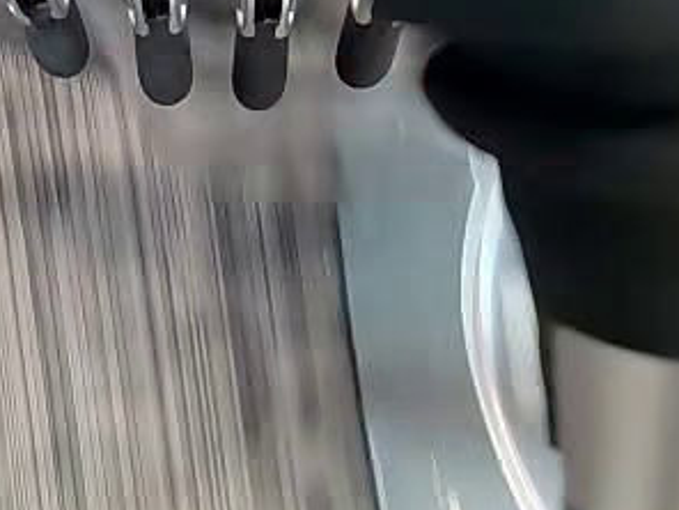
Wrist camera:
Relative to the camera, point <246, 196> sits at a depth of 26.2 inches.
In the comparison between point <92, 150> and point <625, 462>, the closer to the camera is point <625, 462>.
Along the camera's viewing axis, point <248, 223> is 26.3 inches out.
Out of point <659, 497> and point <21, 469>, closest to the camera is point <659, 497>.
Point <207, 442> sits 25.9 inches from the camera.
